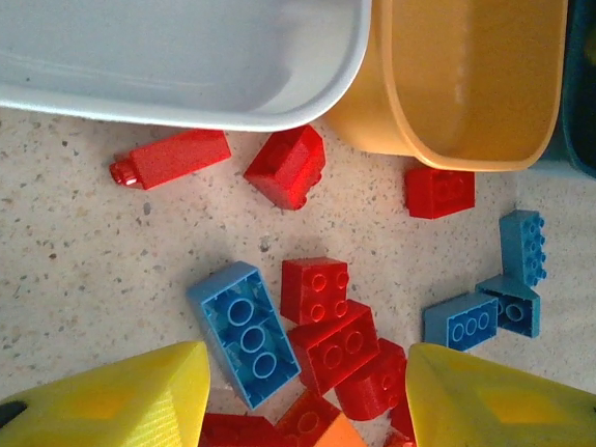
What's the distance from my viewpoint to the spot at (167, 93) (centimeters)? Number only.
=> 17.8
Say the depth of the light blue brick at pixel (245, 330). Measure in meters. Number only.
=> 0.189
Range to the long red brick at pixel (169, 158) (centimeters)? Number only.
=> 15.3
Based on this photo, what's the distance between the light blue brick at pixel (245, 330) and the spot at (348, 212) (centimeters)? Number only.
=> 9.9
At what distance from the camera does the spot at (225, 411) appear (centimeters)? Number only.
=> 21.4
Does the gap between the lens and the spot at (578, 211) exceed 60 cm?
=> No.
